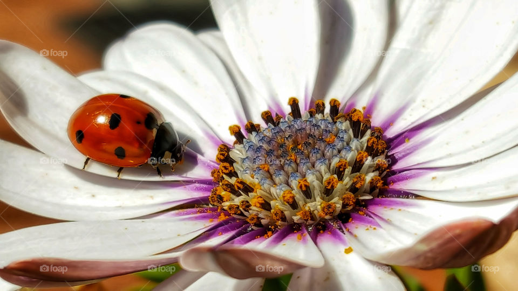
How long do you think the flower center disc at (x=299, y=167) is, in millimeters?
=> 12 mm end to end.
